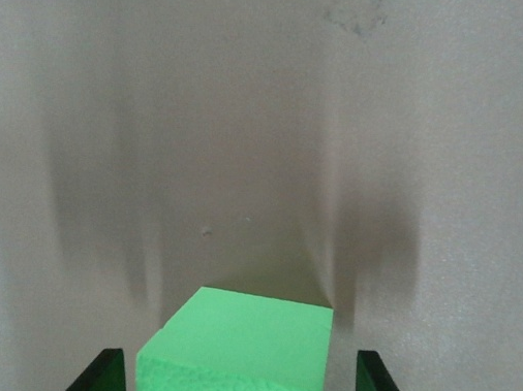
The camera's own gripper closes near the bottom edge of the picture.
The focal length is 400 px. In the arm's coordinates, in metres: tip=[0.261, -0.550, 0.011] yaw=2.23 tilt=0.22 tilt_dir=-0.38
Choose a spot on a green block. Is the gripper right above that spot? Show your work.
Green block: pixel (232, 373)
Going straight down, the gripper lands at: (240, 377)
Gap right in the picture ≈ 0.009 m
Gap up in the picture ≈ 0.027 m
Picture right, in the arm's axes = (cos(yaw), sin(yaw)) = (cos(2.23), sin(2.23)) = (-0.612, 0.790)
Picture up, in the arm's axes = (-sin(yaw), cos(yaw)) = (-0.790, -0.612)
Move = gap right · picture right + gap up · picture up = 0.009 · (-0.612, 0.790) + 0.027 · (-0.790, -0.612) = (-0.027, -0.009) m
New position = tip + move = (0.261, -0.550) + (-0.027, -0.009) = (0.234, -0.559) m
Length of the move = √((-0.027)² + (-0.009)²) = 0.028 m
Lined up (within 0.02 m)? 0.028 ≥ 0.02, so no
